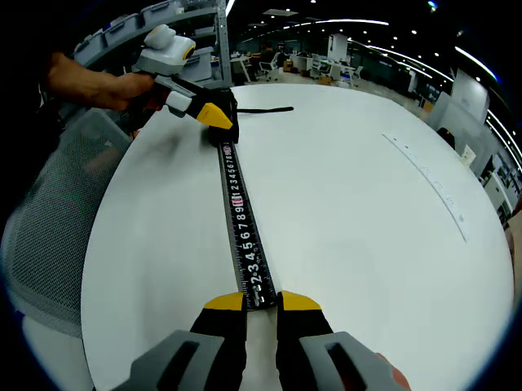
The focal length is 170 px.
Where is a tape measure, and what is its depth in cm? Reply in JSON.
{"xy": [253, 272], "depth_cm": 12.1}
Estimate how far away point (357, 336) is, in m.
0.099
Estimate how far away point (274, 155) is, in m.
0.237
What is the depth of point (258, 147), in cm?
24.9
